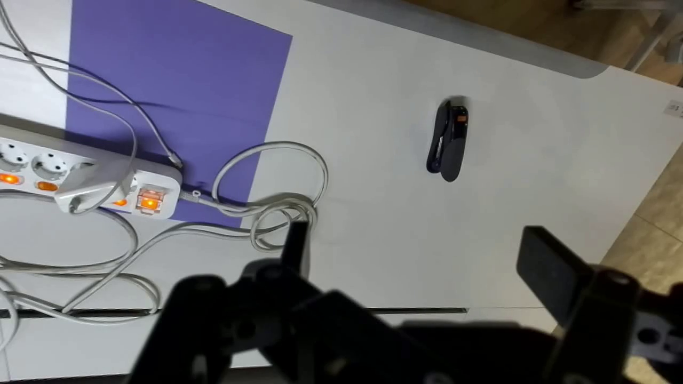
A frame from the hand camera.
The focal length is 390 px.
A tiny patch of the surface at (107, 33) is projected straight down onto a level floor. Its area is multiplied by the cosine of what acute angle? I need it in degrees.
1°
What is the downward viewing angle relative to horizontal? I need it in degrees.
56°
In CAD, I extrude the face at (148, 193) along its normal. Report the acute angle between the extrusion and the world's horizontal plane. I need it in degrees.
84°
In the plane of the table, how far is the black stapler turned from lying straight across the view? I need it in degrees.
84°
